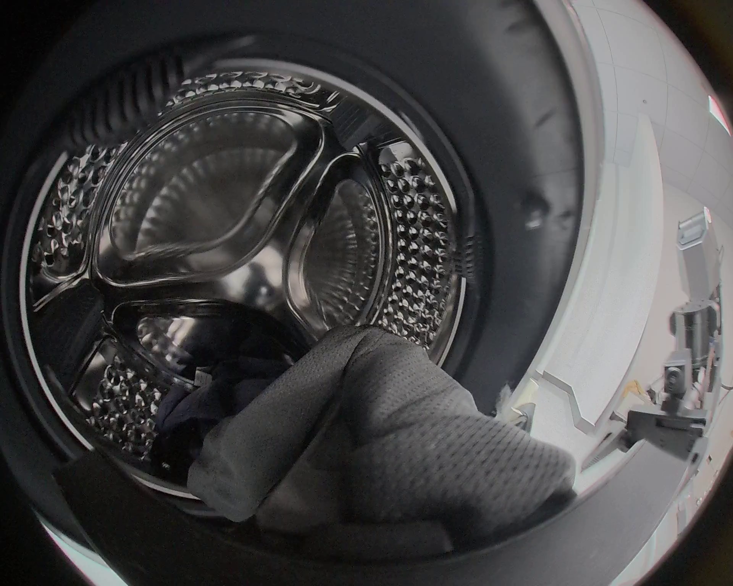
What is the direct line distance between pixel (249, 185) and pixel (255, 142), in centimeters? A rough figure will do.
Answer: That's roughly 6 cm.
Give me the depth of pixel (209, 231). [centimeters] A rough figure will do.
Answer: 20 cm.
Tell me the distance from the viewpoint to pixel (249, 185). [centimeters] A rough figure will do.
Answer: 22 cm, roughly.
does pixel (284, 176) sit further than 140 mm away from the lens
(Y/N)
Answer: Y
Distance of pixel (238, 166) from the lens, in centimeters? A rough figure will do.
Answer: It's about 20 cm away.
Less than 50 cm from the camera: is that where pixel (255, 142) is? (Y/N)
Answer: Y
